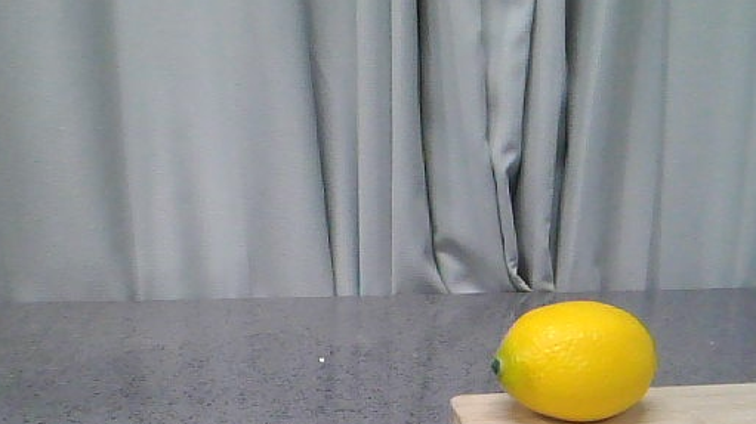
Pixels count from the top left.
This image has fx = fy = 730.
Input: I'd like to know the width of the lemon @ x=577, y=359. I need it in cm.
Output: The lemon @ x=577, y=359: about 8.6 cm.
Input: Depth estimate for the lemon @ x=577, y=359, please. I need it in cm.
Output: The camera is 36.7 cm from the lemon @ x=577, y=359.
